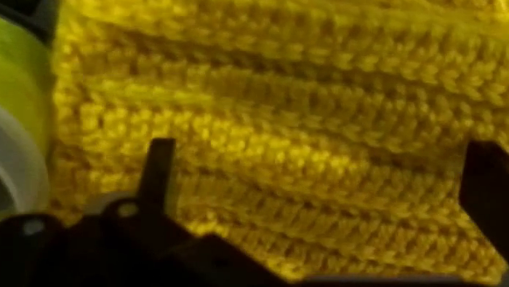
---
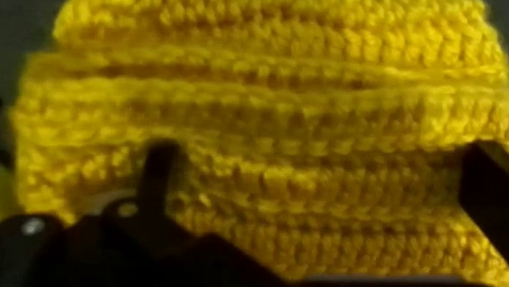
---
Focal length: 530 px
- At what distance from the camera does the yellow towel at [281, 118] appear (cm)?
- It's roughly 14.4 cm from the lens.
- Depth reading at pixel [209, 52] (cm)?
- Close to 14.6 cm.
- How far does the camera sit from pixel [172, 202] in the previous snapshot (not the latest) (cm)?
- I'd say 13.7 cm.
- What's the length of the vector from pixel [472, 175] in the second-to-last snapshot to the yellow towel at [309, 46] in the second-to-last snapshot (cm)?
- The distance is about 6.1 cm.
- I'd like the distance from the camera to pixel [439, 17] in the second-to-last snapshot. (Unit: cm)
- It's 15.2 cm away.
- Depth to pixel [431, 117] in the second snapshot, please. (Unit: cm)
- I'd estimate 14.9 cm.
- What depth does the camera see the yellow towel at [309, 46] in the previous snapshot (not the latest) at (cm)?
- Estimated at 14.8 cm.
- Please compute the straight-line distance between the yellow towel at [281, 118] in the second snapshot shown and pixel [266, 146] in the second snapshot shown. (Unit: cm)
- Approximately 0.9 cm.
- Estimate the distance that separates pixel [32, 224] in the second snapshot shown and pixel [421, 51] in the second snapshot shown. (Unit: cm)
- Close to 11.5 cm.
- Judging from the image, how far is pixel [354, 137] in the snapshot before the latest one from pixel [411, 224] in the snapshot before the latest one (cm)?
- Straight line: 4.1 cm.
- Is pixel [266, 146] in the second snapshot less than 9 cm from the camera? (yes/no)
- No.
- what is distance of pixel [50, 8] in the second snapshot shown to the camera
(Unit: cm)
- About 15.4 cm from the camera.
